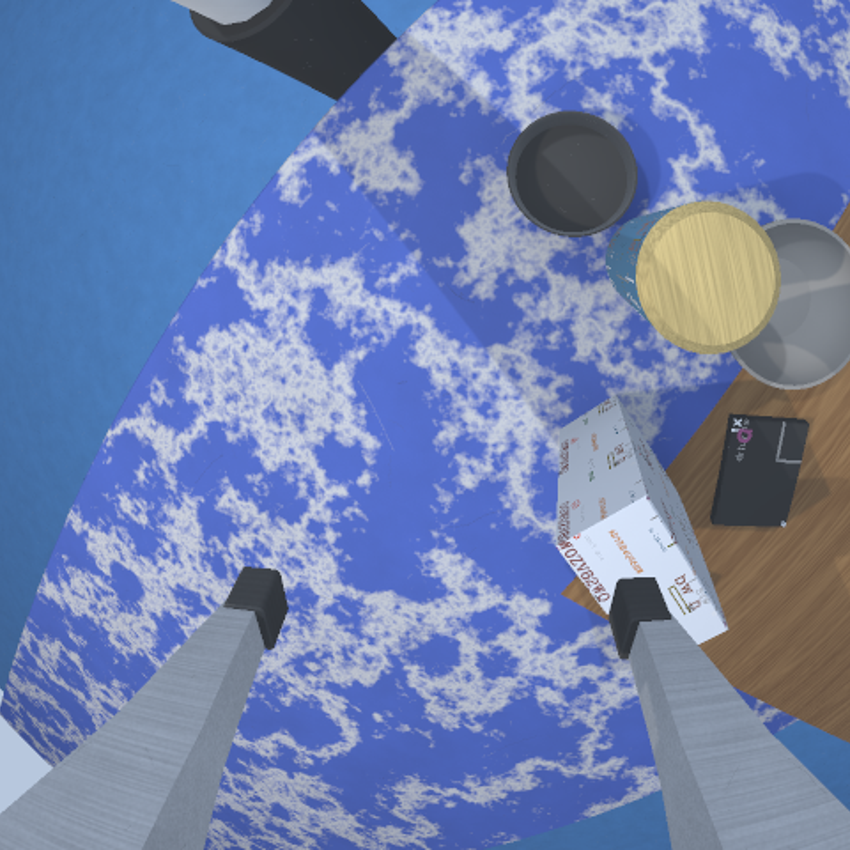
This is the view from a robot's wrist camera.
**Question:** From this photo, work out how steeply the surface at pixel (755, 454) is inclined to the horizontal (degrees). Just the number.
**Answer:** 0

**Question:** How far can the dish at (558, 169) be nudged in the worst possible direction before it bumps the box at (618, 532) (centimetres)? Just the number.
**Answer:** 9.4

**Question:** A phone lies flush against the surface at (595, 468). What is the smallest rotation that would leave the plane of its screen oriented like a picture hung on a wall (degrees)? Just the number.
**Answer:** 0

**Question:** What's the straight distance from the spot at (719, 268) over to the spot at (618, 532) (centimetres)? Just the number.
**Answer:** 10.3

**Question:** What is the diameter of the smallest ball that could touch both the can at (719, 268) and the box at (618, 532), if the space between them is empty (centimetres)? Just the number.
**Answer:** 5.4

